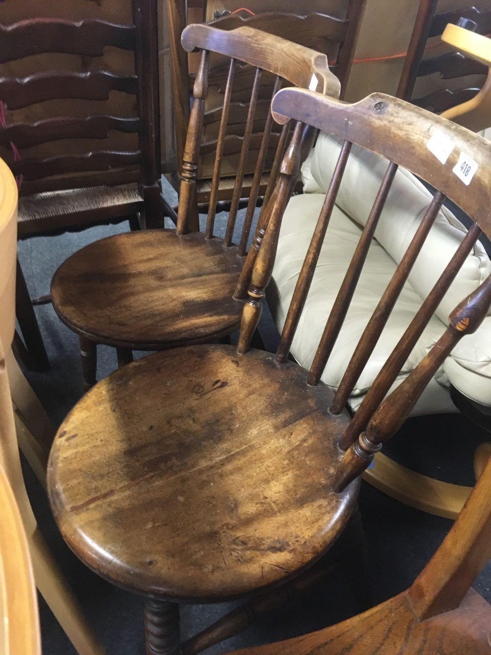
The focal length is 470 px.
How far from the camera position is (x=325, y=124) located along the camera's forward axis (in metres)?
0.58

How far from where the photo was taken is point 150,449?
631 millimetres

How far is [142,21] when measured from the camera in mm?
1014

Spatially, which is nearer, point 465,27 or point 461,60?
point 465,27

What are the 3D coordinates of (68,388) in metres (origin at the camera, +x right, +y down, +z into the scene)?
(-0.49, 0.17, 1.29)

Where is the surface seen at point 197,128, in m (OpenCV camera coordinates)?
(-0.10, -0.40, 0.95)

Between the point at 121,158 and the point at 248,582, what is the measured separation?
1003 millimetres

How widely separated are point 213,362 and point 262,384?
9 centimetres

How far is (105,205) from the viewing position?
1.19 metres

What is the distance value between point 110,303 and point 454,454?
0.97m

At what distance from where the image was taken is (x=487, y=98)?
1.27m

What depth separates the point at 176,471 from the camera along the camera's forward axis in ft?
2.01

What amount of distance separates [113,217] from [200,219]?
2.61ft

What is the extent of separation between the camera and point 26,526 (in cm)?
54

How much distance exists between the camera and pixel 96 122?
1.10m

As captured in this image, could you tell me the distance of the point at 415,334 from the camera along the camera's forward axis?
19.9 inches

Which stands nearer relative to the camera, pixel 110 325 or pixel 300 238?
pixel 110 325

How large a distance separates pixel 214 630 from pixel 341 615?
32 centimetres

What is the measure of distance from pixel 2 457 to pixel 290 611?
0.79 m

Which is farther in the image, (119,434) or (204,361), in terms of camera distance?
(204,361)

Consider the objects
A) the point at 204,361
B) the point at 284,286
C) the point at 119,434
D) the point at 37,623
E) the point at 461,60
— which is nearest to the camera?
the point at 37,623

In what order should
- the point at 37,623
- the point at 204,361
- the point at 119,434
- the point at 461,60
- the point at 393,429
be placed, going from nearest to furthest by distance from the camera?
1. the point at 37,623
2. the point at 393,429
3. the point at 119,434
4. the point at 204,361
5. the point at 461,60

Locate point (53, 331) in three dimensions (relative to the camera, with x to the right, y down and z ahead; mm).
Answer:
(-599, 14, 1464)
